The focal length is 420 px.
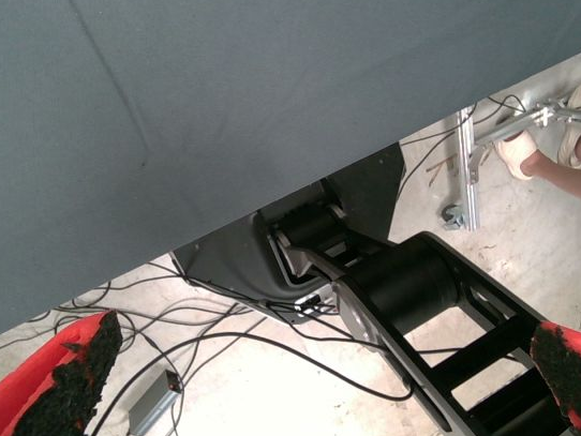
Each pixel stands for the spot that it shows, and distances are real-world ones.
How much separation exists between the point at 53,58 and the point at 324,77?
17.3 cm

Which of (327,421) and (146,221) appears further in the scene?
(327,421)

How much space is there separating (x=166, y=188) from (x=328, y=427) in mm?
1669

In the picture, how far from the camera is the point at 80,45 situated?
0.780ft

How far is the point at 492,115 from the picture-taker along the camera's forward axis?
1.440m

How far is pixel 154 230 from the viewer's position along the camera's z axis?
297 mm

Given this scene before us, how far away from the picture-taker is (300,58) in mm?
293

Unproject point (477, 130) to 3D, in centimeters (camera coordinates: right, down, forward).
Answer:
(64.4, -30.2, 144.5)

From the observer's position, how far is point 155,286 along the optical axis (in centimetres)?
117.4

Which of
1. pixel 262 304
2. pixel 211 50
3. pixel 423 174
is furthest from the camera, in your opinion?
pixel 423 174

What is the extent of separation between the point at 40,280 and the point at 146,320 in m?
0.987

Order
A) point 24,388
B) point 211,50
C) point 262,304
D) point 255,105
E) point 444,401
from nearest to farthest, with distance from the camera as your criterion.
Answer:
point 24,388
point 211,50
point 255,105
point 444,401
point 262,304

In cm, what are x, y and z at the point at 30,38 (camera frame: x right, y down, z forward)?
(-14.1, -9.8, 22.8)

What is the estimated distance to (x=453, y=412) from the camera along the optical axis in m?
0.444

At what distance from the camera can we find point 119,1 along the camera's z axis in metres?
0.237

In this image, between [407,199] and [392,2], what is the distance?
3.947 ft

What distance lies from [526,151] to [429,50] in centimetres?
138.2

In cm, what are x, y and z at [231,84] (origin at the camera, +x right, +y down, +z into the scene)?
(-4.0, -8.9, 28.0)

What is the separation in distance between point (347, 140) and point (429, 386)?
1.023ft

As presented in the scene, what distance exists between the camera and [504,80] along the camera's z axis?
0.371m

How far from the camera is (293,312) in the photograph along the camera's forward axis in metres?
1.020

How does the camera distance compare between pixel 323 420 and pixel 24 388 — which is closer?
pixel 24 388

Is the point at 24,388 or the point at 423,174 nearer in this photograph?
the point at 24,388
